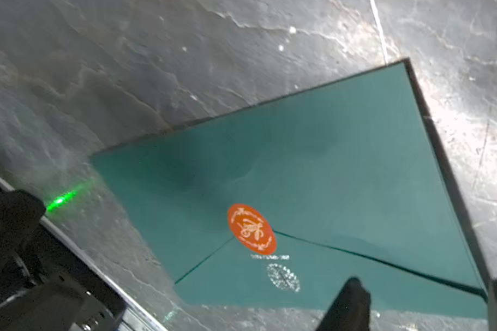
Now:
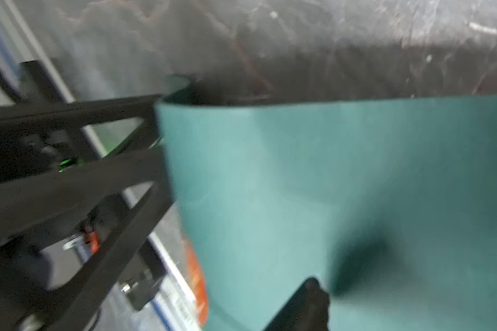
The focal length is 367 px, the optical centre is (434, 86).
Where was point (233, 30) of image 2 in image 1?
[156, 108]
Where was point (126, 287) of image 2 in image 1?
[86, 327]
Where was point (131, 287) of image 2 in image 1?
[91, 326]
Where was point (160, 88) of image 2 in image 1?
[87, 152]
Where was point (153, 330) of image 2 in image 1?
out of view
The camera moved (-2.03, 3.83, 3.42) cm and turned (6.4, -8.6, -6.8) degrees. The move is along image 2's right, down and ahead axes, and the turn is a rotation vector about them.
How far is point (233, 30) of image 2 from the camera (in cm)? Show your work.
Same point in image 1: (156, 108)
Lens distortion: small
Corrected for the turn = (156, 108) rotated by (-6.4, 8.6, 6.8) degrees = (230, 118)
Parallax in y = 118 - 30 = 88 px
Pixels from centre = 118 - 86 = 32 px
Depth = (focal length × move down - pixels from centre × move ahead) / parallax = (367 × 3.83 - 32 × 3.42) / 88 = (1405.61 - 109.44) / 88 = 1296.17 / 88 = 14.7 cm
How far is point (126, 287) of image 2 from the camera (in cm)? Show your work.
Same point in image 1: (86, 327)
Lens distortion: small, but non-square pixels can throw off triangulation
Depth by eye ≈ 26.4 cm
